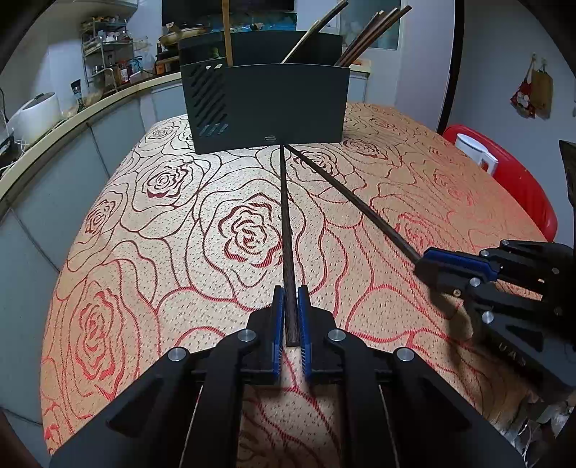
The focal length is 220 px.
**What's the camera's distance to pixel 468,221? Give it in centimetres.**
approx. 18.5 centimetres

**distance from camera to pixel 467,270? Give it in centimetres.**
approx. 10.2 centimetres

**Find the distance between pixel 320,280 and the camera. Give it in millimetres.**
approx. 140 millimetres

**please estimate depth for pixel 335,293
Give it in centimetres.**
approx. 13.3 centimetres

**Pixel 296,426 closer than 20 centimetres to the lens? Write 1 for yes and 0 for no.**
1

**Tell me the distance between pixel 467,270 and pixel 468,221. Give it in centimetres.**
approx. 12.7 centimetres

